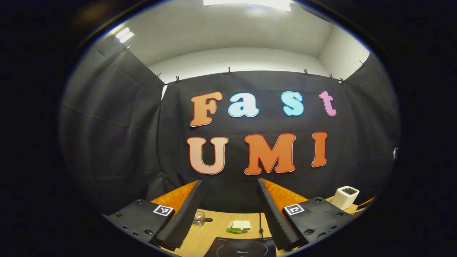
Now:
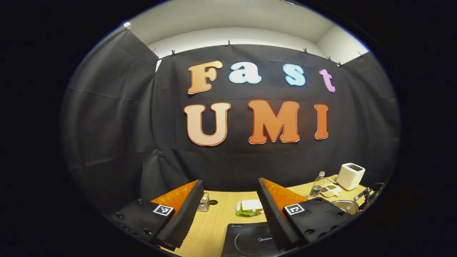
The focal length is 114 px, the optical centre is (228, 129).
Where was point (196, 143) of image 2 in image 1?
[197, 171]
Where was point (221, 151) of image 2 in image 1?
[219, 179]
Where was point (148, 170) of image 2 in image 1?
[153, 189]
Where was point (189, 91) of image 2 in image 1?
[191, 124]
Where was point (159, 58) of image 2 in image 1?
[165, 84]
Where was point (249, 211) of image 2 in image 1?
[237, 229]
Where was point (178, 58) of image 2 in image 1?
[182, 85]
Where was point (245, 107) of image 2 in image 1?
[242, 142]
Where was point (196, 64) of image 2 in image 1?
[198, 95]
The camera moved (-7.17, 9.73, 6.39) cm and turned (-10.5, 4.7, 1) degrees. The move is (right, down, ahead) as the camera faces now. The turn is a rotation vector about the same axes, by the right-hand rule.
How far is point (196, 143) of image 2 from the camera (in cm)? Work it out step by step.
Same point in image 1: (197, 171)
Lens distortion: too large to triangulate
Depth by eye ≈ 71.4 cm
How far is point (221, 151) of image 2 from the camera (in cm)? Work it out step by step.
Same point in image 1: (219, 179)
Lens distortion: too large to triangulate
Depth by eye ≈ 70.0 cm
